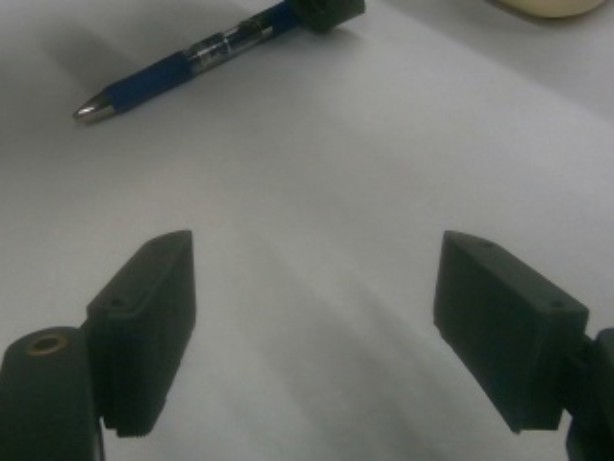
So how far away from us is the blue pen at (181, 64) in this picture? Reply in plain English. From where the picture was taken, the blue pen at (181, 64) is about 18.0 cm away.
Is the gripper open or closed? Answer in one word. Open
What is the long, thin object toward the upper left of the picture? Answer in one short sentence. It is a blue pen.
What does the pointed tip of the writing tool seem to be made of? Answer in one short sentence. It seems to be made of shiny metal.
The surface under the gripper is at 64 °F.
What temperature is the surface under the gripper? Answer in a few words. 64 °F
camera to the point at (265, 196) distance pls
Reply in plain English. As far as I can tell, the point at (265, 196) is 15.5 cm from the camera.
